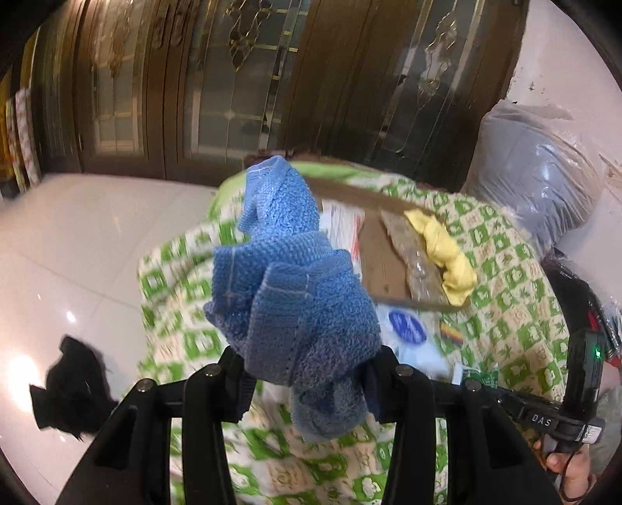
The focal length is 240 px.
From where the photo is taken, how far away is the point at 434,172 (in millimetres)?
1056

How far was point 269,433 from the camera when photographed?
17.9 centimetres

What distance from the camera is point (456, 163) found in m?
0.990

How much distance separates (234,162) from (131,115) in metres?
0.715

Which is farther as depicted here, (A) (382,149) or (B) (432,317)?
(A) (382,149)

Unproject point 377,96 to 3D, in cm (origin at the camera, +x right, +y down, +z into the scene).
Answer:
(30.1, -71.9, 82.8)

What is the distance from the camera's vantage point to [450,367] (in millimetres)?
231

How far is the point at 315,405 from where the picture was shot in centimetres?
8.5

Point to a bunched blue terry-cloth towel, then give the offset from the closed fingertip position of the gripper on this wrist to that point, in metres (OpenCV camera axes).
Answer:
(287, 295), offset (-0.005, -0.026, -0.068)

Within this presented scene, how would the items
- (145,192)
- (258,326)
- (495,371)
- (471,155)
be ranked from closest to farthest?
(258,326), (495,371), (471,155), (145,192)

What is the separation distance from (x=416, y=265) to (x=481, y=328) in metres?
0.166

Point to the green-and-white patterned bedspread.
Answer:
(517,318)

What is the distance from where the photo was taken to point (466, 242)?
38.6 centimetres

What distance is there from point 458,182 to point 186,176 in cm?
150.0

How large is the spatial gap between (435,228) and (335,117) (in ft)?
2.643

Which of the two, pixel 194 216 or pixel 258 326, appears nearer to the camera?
pixel 258 326

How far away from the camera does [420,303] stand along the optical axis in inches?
12.20

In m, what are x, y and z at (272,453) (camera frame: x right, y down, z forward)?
(-0.032, 0.172, 0.163)

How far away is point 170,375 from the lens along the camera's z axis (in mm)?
200
